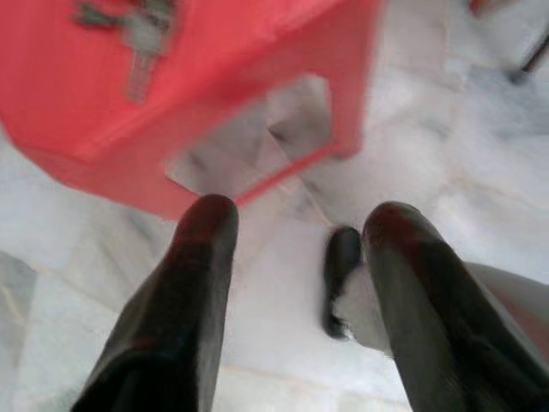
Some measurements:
Which one is closer to the lens, point column 428, row 257 or point column 474, row 249, in this image?
point column 428, row 257
farther from camera: point column 235, row 28 or point column 126, row 239?
point column 126, row 239
Between point column 467, row 102 and point column 113, row 75, what's closest to the camera?
point column 113, row 75
